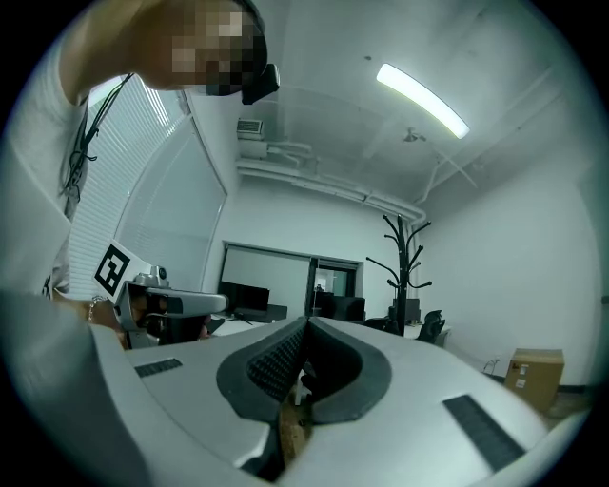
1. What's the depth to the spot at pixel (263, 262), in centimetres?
I'd estimate 215.5 cm.
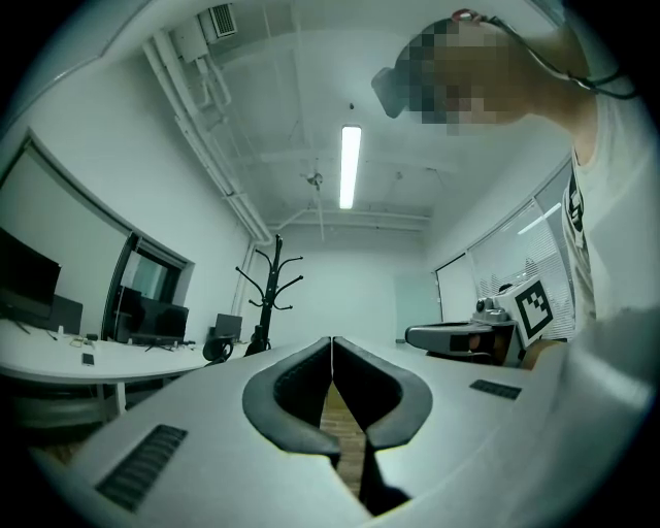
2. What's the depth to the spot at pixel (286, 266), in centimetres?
I'd estimate 329.1 cm.
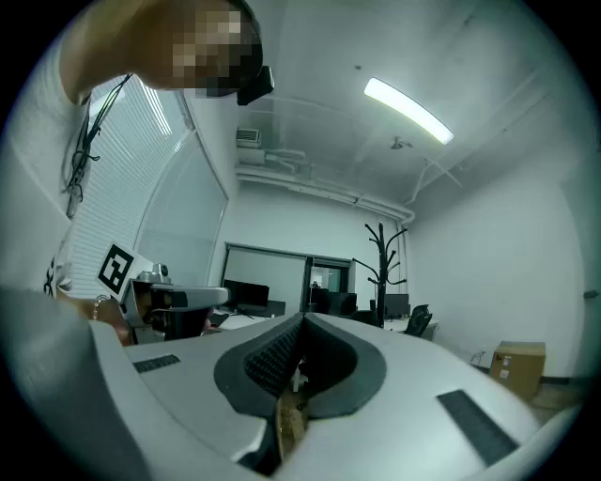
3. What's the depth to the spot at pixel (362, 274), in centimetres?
I'd estimate 253.0 cm.
